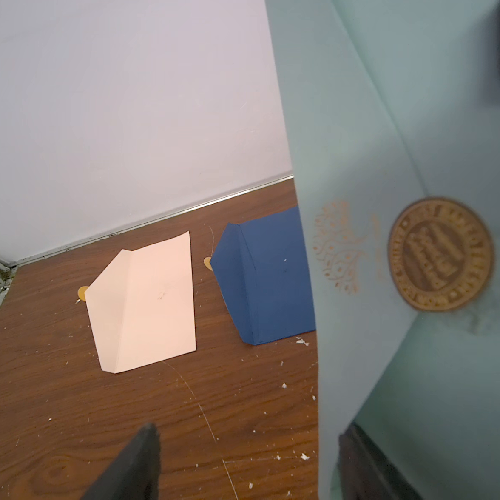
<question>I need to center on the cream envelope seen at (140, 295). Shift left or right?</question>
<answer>The answer is left.</answer>
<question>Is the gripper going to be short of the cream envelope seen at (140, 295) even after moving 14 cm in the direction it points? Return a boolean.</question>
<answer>True</answer>
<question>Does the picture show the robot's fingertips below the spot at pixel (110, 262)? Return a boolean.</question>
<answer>True.</answer>
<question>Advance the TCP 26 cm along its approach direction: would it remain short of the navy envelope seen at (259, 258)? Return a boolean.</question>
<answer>True</answer>
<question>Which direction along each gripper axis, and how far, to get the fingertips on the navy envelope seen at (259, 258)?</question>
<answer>Using the gripper's own axes, the move from the fingertips to the navy envelope seen at (259, 258) is 1.9 cm to the right, 9.5 cm down and 32.5 cm forward.</answer>
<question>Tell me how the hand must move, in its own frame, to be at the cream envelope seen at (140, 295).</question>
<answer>It's 16.5 cm to the left, 14.8 cm down and 31.5 cm forward in the gripper's frame.</answer>
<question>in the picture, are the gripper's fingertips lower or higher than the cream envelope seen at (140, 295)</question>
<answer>The gripper's fingertips are lower in the picture.</answer>
